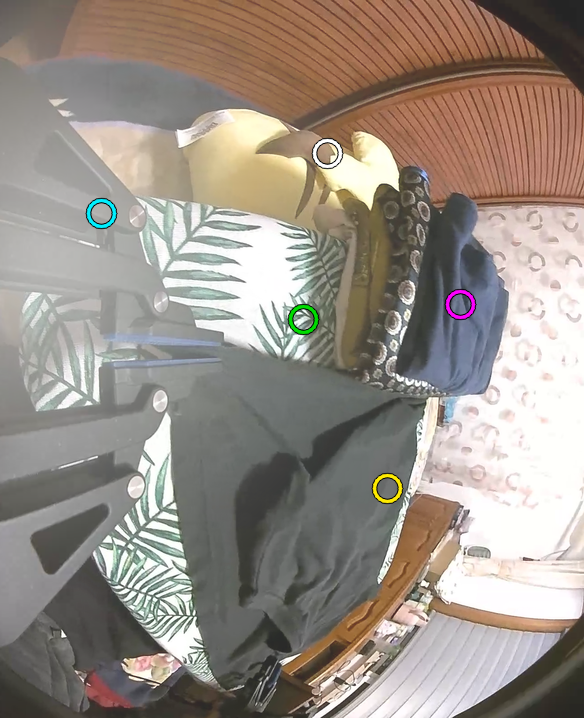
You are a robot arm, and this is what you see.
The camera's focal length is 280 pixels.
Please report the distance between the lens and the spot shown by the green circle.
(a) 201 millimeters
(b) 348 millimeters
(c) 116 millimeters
(a)
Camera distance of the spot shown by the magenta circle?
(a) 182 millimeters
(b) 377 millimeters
(a)
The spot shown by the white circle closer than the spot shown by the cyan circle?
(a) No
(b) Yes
(a)
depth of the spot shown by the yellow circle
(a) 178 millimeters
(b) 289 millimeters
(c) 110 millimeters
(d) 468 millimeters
(b)
